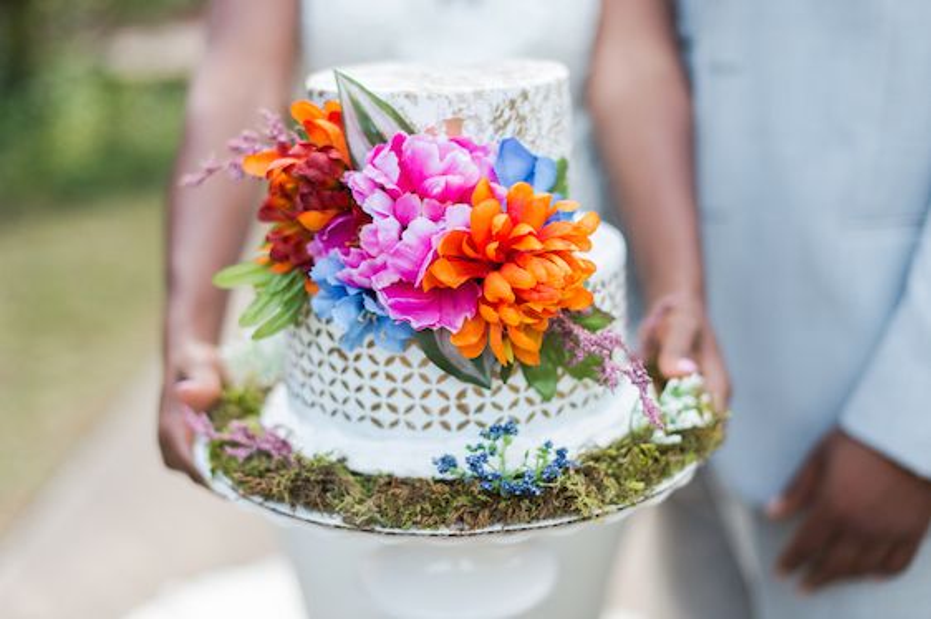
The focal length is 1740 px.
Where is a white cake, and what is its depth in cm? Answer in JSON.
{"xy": [406, 383], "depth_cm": 102.4}
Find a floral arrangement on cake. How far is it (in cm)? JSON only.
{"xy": [424, 245], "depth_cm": 95.8}
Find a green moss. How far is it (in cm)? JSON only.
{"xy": [454, 495], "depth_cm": 99.4}
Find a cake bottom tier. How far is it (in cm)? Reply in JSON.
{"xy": [454, 444], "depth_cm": 102.4}
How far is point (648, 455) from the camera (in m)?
1.040
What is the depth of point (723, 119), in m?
1.284
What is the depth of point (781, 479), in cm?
135.0
